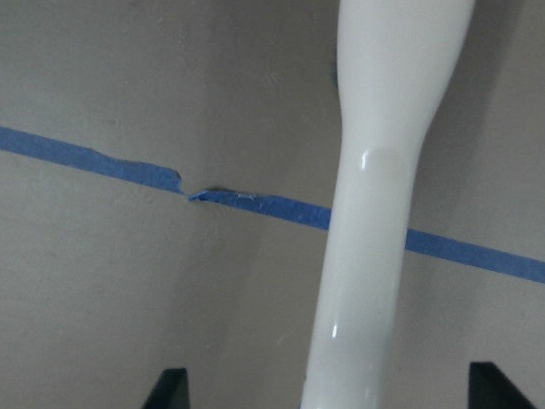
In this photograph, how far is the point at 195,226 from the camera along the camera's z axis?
20.4 centimetres

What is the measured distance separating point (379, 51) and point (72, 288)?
0.561 feet

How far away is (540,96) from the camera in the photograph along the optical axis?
180 mm

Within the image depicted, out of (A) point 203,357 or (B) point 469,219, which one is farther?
(A) point 203,357

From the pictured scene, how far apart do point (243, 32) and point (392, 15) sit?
0.072 m

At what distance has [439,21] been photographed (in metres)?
0.129

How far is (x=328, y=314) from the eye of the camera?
0.137 meters

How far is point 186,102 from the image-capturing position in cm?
19.0

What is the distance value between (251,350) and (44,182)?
0.120 m

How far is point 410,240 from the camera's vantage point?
0.657 feet

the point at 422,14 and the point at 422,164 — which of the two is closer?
the point at 422,14

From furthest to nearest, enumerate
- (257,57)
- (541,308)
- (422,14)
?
1. (541,308)
2. (257,57)
3. (422,14)

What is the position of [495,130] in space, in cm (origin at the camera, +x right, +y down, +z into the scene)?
(9.1, -3.0, 18.5)

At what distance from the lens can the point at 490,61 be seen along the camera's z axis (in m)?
0.178

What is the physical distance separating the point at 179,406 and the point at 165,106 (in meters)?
0.115

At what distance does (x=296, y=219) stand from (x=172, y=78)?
0.078 metres

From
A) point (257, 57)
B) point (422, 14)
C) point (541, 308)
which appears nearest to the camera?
point (422, 14)

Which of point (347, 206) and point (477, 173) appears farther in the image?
point (477, 173)

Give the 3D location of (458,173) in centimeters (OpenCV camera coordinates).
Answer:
(7.8, -1.3, 19.1)

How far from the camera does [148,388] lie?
0.752 ft

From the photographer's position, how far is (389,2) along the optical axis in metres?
0.126

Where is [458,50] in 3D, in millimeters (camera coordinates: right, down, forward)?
(55, -46, 136)

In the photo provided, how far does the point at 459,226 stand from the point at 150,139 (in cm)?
13.7
